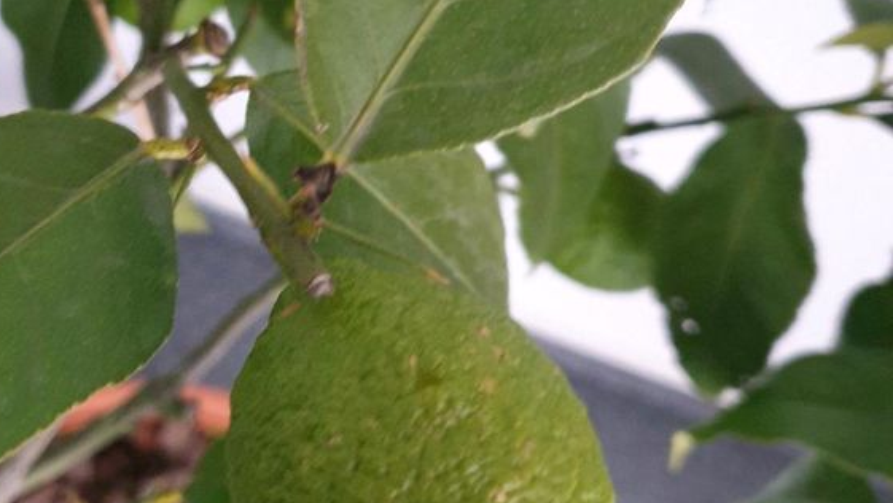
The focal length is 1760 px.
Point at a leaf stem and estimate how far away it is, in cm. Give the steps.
Pixel: (252, 191)
Endpoints: (166, 67), (323, 295)
Apparent size = sqrt((323 - 166)**2 + (295 - 67)**2) = 277 px
Physical size ~ 4.4 cm
Distance = focal length * physical size / apparent size = 1760 * 4.4 / 277 = 28.0 cm
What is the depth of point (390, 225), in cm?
32.5
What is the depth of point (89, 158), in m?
0.288
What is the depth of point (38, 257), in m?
0.273
